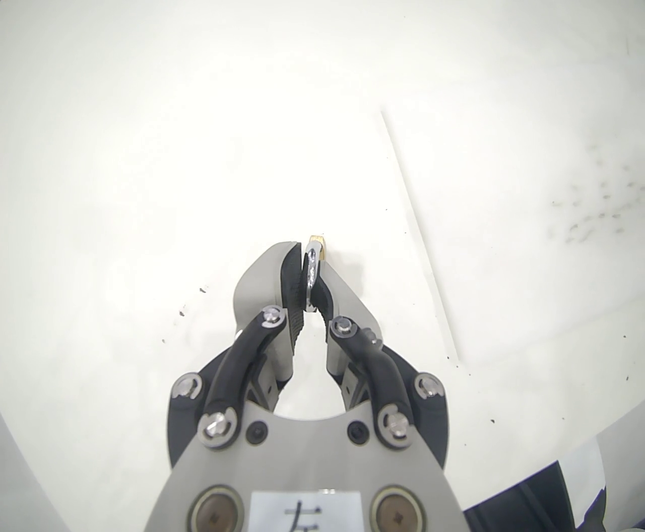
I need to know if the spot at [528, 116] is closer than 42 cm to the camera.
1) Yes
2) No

1)

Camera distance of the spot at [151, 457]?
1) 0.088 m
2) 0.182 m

2)

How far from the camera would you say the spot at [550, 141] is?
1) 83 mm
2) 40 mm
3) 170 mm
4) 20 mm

3)

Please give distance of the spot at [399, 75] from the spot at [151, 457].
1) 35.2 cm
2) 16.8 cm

1)

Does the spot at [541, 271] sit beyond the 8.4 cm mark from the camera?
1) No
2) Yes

2)

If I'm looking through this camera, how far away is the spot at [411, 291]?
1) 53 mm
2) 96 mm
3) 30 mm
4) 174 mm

4)

